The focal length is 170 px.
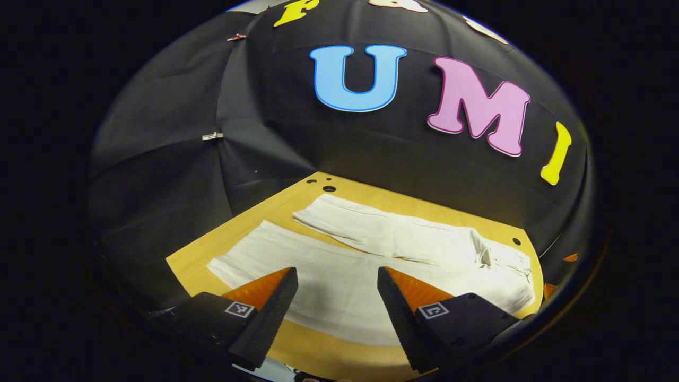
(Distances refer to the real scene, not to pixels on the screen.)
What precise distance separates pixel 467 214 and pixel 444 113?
19.14 inches

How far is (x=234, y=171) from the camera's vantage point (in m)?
0.744

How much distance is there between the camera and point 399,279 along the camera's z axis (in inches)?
4.65

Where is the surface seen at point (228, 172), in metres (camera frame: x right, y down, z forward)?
(-0.565, -0.129, 0.727)

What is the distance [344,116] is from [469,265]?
68.0 cm

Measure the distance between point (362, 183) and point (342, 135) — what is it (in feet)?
0.885

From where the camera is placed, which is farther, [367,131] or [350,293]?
[367,131]

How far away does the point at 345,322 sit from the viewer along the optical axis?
0.715ft

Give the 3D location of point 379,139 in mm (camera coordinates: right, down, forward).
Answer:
(142, -223, 565)

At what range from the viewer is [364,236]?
1.451ft

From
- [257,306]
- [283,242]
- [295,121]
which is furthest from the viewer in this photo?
[295,121]

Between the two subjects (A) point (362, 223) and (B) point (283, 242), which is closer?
(B) point (283, 242)

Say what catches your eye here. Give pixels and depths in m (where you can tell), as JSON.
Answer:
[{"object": "black cloth wall", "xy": [159, 159]}, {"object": "wooden table", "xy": [196, 254]}, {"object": "white trousers", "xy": [339, 276], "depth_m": 0.318}, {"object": "cuffs", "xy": [313, 212], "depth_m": 0.526}]

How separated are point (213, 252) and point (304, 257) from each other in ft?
0.777

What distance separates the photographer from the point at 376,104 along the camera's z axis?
0.470 metres

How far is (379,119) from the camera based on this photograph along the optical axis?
509 mm

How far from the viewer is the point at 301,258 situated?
0.354m

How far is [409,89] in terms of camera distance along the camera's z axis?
394mm
